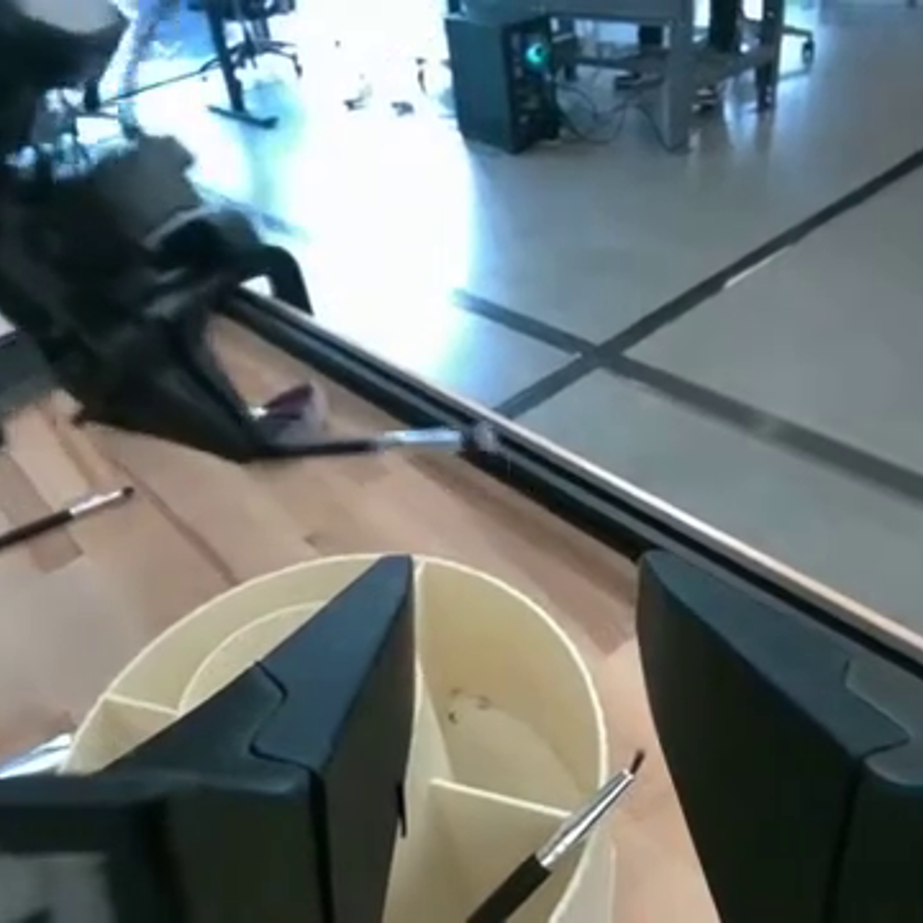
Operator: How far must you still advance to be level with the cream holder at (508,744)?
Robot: 115 mm.
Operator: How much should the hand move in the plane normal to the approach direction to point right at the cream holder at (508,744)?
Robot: Right by 4 mm; down by 120 mm.
